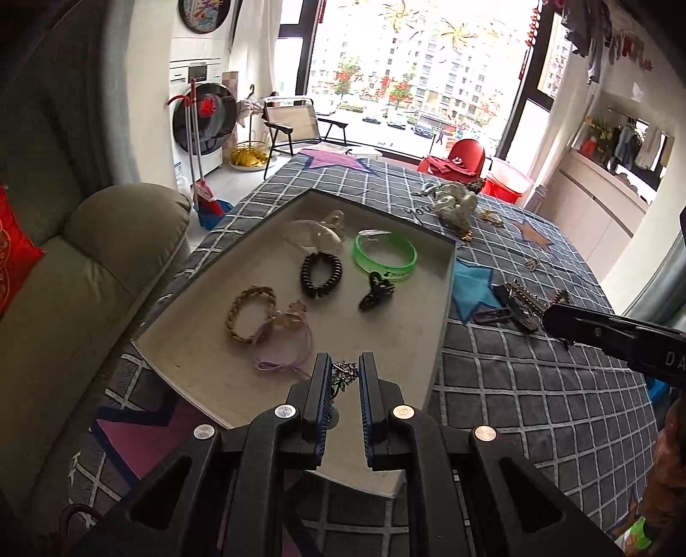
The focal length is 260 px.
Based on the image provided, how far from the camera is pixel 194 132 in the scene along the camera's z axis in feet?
2.876

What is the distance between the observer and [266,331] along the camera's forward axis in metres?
0.213

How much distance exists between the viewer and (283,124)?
4.604 feet

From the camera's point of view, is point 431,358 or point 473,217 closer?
point 431,358

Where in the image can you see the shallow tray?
[442,317]

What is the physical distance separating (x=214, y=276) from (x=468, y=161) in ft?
6.365

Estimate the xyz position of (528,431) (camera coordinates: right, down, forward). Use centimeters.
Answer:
(17.1, 12.9, 17.8)

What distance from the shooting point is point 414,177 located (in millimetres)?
560

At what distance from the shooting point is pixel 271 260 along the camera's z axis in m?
0.275

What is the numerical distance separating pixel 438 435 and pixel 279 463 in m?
0.047

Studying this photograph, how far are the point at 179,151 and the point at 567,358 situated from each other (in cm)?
185.7

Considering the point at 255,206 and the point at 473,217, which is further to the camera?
the point at 473,217

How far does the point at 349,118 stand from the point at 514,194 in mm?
1469

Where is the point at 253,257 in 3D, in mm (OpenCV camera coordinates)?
(-98, -38, 267)

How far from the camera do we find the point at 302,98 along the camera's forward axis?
1.442 m

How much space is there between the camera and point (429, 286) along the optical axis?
28.7 centimetres

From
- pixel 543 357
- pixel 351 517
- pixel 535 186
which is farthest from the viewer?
pixel 535 186

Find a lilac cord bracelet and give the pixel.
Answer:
(285, 343)

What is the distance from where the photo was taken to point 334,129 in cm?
162.6
